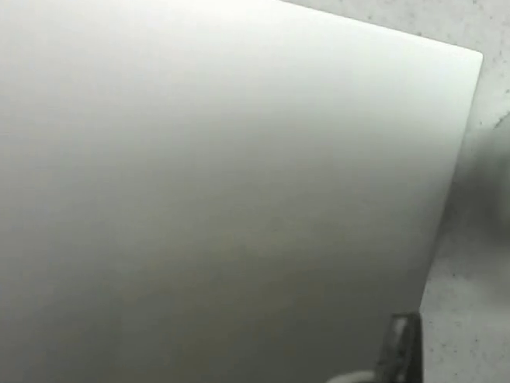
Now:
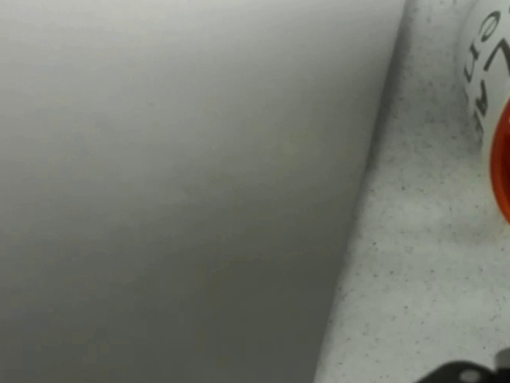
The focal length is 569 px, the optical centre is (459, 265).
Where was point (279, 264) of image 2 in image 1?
[359, 347]
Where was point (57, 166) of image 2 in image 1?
[193, 285]
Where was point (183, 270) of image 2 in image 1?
[282, 361]
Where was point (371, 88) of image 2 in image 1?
[436, 202]
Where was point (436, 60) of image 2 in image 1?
[477, 176]
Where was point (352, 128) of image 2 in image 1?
[421, 232]
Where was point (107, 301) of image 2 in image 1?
out of view
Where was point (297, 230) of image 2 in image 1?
[375, 317]
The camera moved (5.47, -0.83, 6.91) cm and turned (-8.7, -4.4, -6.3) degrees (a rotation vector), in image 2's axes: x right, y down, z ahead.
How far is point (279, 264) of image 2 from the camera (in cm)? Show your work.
Same point in image 1: (359, 347)
Lens distortion: small
With the camera's turn undone = (359, 347) rotated by (8.7, 4.4, 6.3) degrees = (401, 251)
Disparity in x = 401 - 279 = 122 px
Pixels from centre = 401 - 459 = -58 px
Depth = (focal length * move right - pixels from centre * move ahead) / disparity = (569 * 5.47 - (-58) * 6.91) / 122 = (3112.43 - (-400.78)) / 122 = 3513.21 / 122 = 28.8 cm
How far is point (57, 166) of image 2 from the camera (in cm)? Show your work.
Same point in image 1: (193, 285)
Lens distortion: small
With the camera's turn undone = (193, 285) rotated by (8.7, 4.4, 6.3) degrees = (246, 173)
Disparity in x = 246 - 57 = 189 px
Pixels from centre = 246 - 459 = -213 px
Depth = (focal length * move right - pixels from centre * move ahead) / disparity = (569 * 5.47 - (-213) * 6.91) / 189 = (3112.43 - (-1471.83)) / 189 = 4584.26 / 189 = 24.3 cm
